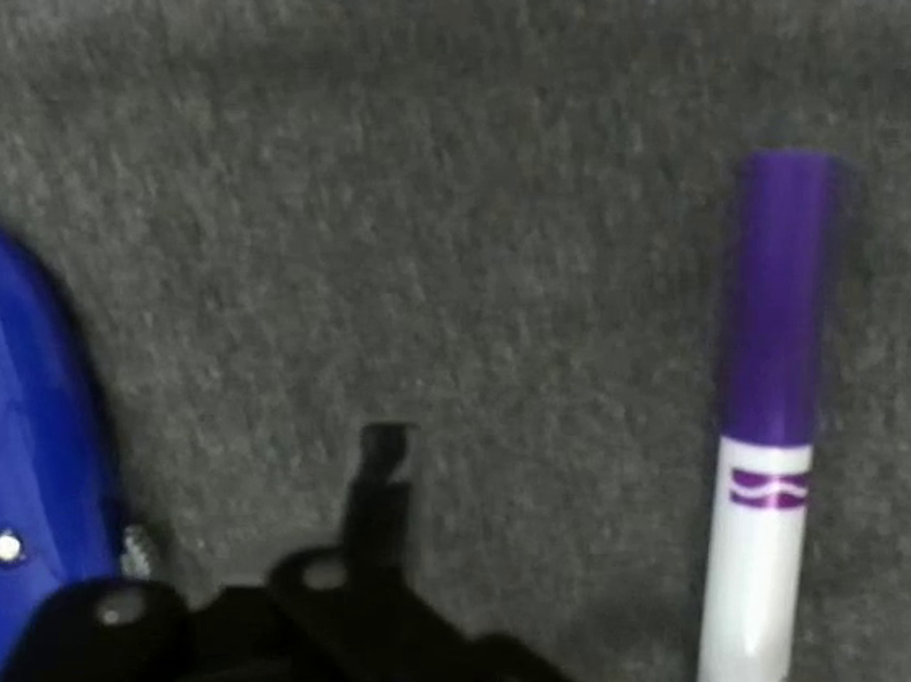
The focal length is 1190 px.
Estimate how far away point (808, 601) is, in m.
0.20
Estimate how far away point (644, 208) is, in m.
0.19
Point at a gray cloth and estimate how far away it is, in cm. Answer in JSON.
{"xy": [344, 36], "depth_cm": 18.6}
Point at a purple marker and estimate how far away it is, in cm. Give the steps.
Location: (791, 179)
Opposite edges: (720, 439), (810, 448)
Size in the image = sqrt((810 - 720)^2 + (448 - 439)^2) = 90 px
Physical size ≈ 1.4 cm
Depth = focal length * physical size / size in the image = 1190 * 1.4 / 90 = 18.5 cm
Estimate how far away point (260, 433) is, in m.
0.20
